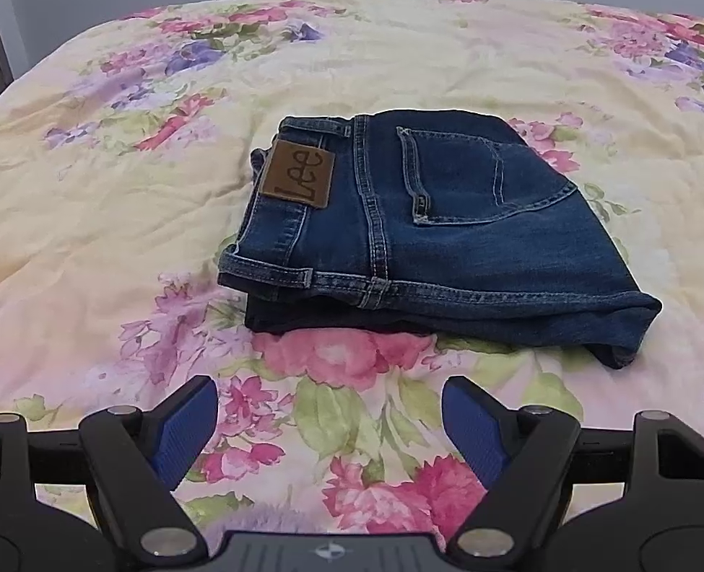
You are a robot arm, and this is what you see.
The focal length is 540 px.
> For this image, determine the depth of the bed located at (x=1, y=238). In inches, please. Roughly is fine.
about 16 in
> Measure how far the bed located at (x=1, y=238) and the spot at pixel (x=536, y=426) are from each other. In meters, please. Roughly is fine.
about 0.46 m
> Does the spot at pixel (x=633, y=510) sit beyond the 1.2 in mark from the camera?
yes
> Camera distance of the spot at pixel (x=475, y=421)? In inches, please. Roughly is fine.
about 5 in
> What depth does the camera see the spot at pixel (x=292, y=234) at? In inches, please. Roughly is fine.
about 14 in
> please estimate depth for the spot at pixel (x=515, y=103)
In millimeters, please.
about 558 mm
